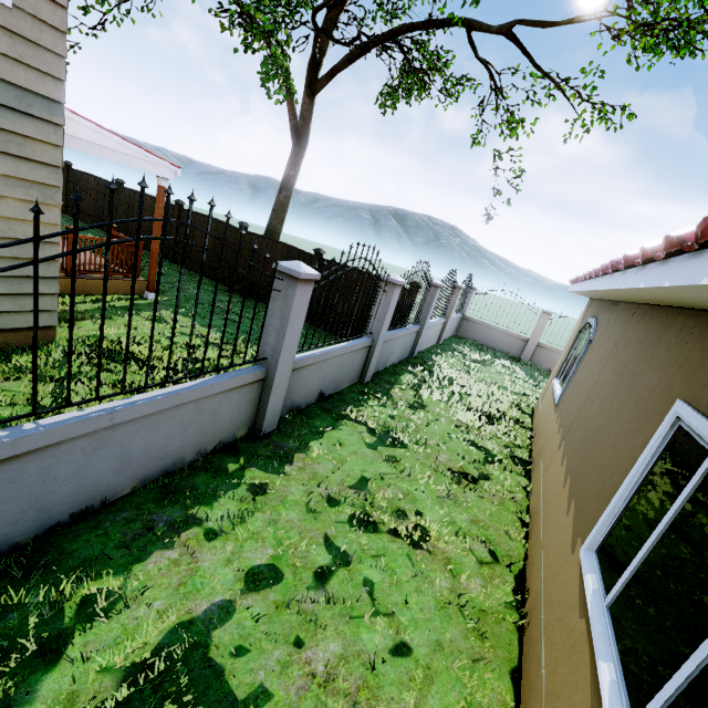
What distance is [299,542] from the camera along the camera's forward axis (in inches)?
137

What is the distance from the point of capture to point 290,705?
2303mm

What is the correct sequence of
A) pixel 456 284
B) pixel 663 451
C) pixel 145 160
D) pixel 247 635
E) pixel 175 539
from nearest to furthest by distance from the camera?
1. pixel 663 451
2. pixel 247 635
3. pixel 175 539
4. pixel 145 160
5. pixel 456 284

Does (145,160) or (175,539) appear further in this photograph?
(145,160)

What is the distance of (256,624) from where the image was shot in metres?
2.69

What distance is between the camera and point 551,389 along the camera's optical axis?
812cm

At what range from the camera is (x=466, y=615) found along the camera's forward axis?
3.27 metres

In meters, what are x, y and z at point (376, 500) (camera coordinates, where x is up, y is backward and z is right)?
(-1.81, -4.37, 0.28)

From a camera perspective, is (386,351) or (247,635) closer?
(247,635)

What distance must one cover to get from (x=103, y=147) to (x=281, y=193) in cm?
529

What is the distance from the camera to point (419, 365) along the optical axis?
404 inches

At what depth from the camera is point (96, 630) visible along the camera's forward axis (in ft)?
7.79

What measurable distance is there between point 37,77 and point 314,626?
21.6ft

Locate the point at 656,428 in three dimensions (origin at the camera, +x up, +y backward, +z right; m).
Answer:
(-0.54, -2.57, 2.20)

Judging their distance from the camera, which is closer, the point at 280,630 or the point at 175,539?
the point at 280,630

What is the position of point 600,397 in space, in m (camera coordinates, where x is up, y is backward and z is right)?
(-0.52, -4.23, 2.94)

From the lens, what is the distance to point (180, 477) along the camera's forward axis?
380cm

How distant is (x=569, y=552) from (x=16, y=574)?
14.1 feet

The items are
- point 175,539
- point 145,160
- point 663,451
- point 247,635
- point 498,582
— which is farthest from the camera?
point 145,160

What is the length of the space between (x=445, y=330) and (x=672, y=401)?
438 inches

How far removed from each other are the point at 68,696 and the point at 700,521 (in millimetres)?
3588

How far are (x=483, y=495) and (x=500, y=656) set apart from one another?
2.29 meters

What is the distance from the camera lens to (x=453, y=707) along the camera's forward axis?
2559mm
